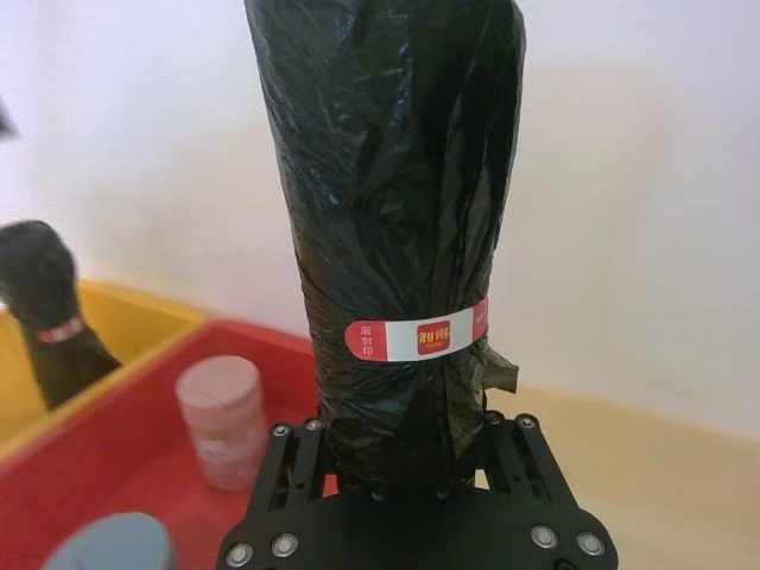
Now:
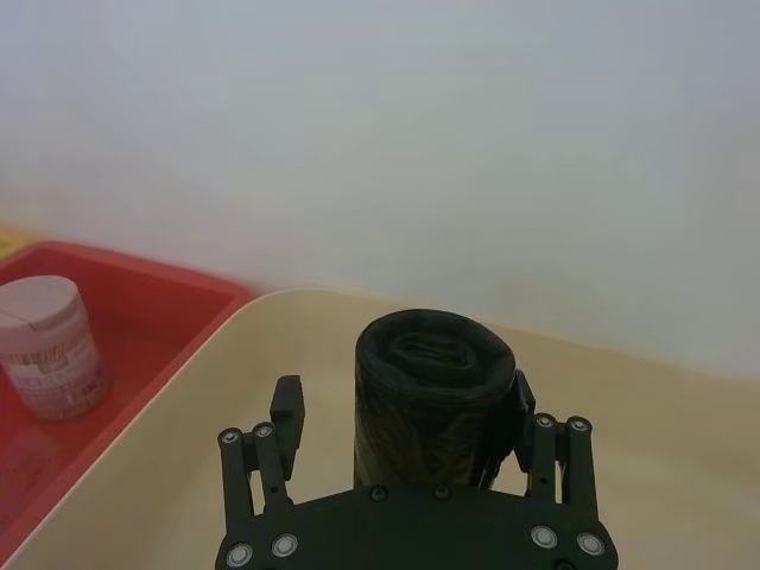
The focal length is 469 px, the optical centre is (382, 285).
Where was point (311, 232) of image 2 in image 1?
hidden
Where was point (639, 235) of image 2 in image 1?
out of view
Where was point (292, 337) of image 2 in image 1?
hidden
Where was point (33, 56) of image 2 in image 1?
[233, 168]
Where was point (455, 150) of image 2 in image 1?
[629, 251]
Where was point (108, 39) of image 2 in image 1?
hidden
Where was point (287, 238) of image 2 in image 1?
hidden
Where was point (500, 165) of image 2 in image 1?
[678, 267]
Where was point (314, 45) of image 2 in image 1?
hidden
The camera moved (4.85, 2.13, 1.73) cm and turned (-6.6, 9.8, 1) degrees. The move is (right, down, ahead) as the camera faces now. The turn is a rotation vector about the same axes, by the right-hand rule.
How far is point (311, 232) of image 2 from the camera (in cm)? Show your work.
Match in image 1: hidden, so can't triangulate
Depth ≈ 29.6 cm
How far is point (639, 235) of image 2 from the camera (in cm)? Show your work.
Match in image 1: out of view, so can't triangulate
Depth ≈ 24.1 cm
